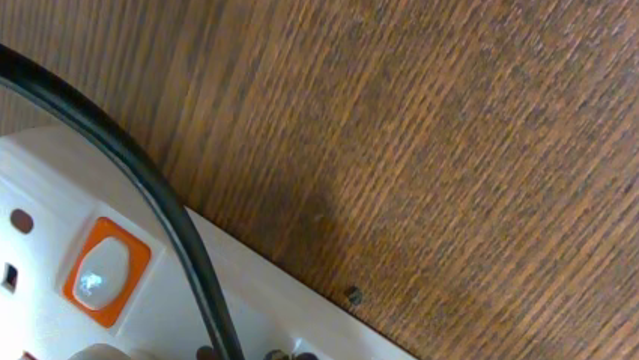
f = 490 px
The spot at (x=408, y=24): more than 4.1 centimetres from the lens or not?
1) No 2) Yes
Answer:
2
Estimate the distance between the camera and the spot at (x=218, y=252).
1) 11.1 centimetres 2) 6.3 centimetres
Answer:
1
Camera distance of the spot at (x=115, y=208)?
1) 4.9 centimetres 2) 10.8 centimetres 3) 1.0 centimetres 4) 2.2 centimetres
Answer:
2
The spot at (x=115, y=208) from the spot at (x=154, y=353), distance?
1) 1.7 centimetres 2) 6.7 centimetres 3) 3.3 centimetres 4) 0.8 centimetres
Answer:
3
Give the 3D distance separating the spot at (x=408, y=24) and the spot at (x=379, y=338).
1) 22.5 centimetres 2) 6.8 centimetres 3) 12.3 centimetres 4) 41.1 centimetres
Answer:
2
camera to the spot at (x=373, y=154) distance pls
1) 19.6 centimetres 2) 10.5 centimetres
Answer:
2
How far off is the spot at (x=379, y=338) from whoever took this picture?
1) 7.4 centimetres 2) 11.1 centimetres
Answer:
2
